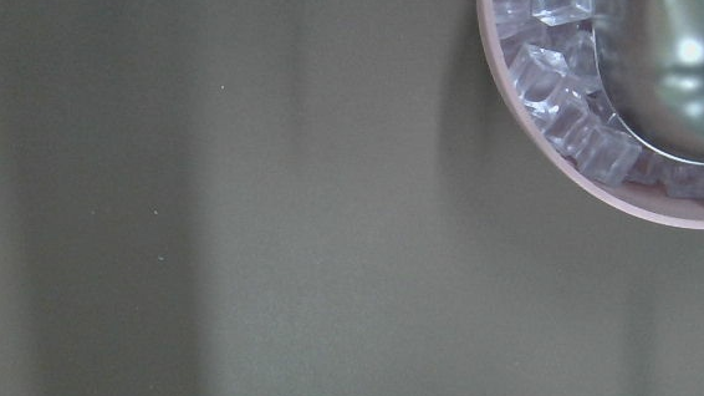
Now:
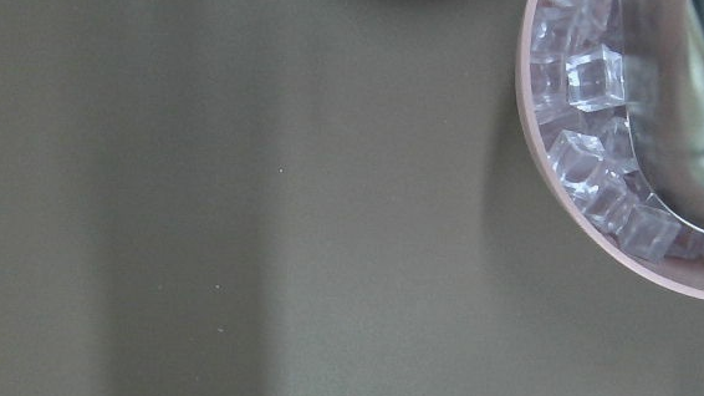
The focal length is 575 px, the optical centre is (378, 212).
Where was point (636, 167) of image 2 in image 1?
[599, 86]
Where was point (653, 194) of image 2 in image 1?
[615, 115]
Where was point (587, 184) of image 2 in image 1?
[548, 104]
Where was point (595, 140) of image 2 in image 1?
[558, 55]
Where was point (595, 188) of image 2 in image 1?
[555, 108]
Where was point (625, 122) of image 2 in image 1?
[590, 37]
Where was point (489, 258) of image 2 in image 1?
[445, 184]
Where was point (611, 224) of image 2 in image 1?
[570, 147]
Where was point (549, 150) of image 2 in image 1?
[509, 65]
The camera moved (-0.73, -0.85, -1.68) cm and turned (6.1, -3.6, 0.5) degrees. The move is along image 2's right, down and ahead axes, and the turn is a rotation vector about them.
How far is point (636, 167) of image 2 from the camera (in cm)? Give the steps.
In image 1: (599, 86)
Lens distortion: small
With the camera's turn undone = (599, 86) rotated by (-6.1, 3.6, -0.5) degrees = (636, 144)
Parallax in y = 144 - 167 = -23 px
Pixels from centre = 144 - 212 = -68 px
Depth = (focal length · move down - pixels from centre · move ahead) / parallax = (575 · (-0.85) - (-68) · (-1.68)) / (-23) = (-488.75 - 114.24) / (-23) = -602.99 / (-23) = 26.2 cm
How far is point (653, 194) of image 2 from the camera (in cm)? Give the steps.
In image 1: (615, 115)
Lens distortion: small
With the camera's turn undone = (615, 115) rotated by (-6.1, 3.6, -0.5) degrees = (655, 173)
Parallax in y = 173 - 194 = -21 px
Pixels from centre = 173 - 212 = -39 px
Depth = (focal length · move down - pixels from centre · move ahead) / parallax = (575 · (-0.85) - (-39) · (-1.68)) / (-21) = (-488.75 - 65.52) / (-21) = -554.27 / (-21) = 26.4 cm
